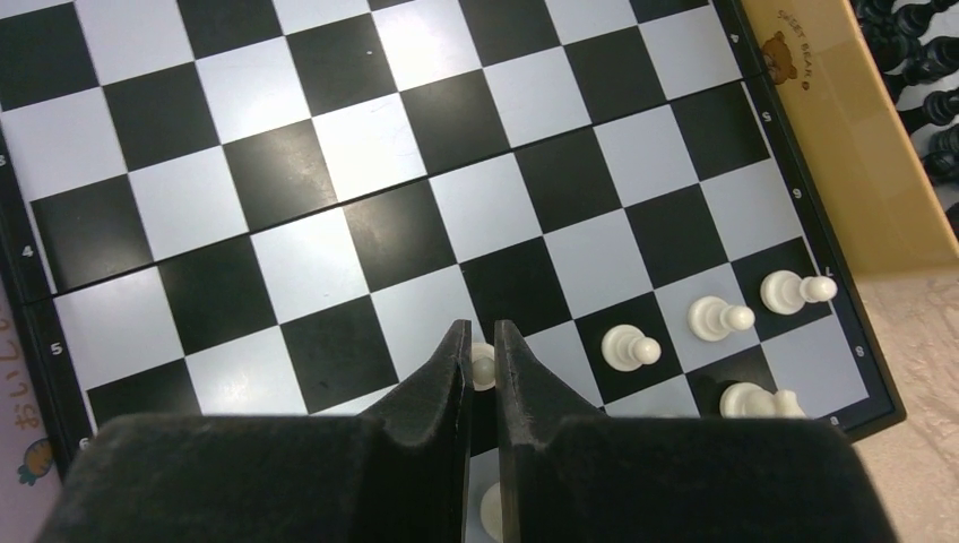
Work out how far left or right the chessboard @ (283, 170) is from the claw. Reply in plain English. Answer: Something like 2.7 inches left.
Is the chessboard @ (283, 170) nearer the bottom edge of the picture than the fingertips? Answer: No.
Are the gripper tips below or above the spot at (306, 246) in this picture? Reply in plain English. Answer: In the picture, the gripper tips are below the spot at (306, 246).
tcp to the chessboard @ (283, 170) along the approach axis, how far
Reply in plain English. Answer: It's 2.0 inches.
